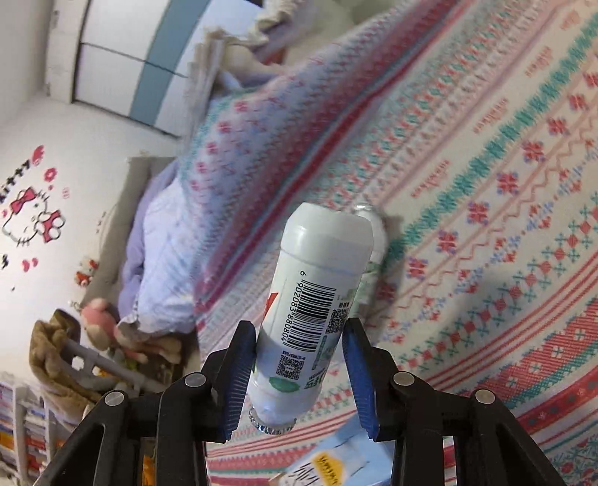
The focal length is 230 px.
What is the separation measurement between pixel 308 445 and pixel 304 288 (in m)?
0.198

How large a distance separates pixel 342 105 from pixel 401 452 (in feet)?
0.985

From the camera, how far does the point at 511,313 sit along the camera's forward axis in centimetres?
11.3

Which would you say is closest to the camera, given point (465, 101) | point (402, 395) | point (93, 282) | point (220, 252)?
point (402, 395)

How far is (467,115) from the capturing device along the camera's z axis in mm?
164

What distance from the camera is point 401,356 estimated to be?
16.8 cm

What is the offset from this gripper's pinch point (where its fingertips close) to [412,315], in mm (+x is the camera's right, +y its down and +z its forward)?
(80, 11, 43)

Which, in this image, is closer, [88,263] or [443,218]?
[443,218]

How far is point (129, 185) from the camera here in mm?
1579

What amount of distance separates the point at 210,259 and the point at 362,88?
1.026 feet

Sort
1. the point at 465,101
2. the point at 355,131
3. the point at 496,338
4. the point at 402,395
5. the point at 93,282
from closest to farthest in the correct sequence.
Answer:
the point at 402,395
the point at 496,338
the point at 465,101
the point at 355,131
the point at 93,282

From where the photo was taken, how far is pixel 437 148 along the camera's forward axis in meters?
0.187

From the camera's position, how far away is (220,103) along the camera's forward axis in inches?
10.40

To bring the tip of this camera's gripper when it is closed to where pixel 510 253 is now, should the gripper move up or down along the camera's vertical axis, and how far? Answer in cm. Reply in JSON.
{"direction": "up", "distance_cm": 3.4}

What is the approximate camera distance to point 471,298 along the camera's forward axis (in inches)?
5.43

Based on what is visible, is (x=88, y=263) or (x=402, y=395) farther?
(x=88, y=263)

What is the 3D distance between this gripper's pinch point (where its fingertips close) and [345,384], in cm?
11.2

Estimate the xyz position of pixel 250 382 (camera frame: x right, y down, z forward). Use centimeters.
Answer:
(-2.4, 6.5, 11.7)

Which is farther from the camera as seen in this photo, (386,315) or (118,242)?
(118,242)

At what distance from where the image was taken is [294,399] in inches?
4.31

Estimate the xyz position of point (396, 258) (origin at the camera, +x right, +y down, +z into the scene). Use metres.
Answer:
(0.076, 0.007, 0.194)

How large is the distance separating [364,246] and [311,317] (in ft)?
0.113

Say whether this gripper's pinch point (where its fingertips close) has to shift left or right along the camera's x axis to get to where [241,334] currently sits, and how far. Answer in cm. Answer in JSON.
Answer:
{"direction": "left", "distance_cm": 2.5}

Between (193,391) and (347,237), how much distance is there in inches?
2.95

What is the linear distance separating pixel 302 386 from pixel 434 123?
0.745 ft

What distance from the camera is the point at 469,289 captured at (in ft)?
0.461

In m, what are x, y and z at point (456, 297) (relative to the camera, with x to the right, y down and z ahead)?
(0.102, 0.031, 0.147)
